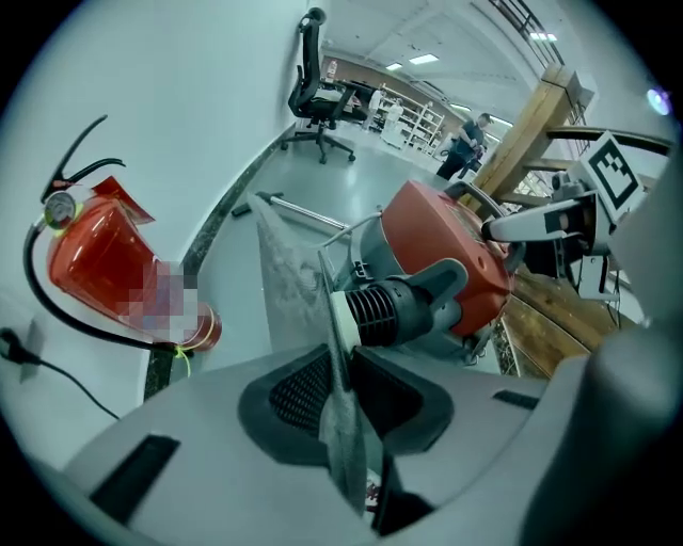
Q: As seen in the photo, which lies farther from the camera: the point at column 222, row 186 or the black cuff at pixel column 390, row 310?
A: the point at column 222, row 186
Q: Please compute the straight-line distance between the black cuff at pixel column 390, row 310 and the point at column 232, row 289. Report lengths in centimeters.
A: 49.9 cm
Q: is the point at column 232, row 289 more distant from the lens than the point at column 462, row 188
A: yes
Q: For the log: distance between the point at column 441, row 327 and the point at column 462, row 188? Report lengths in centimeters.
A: 18.9 cm
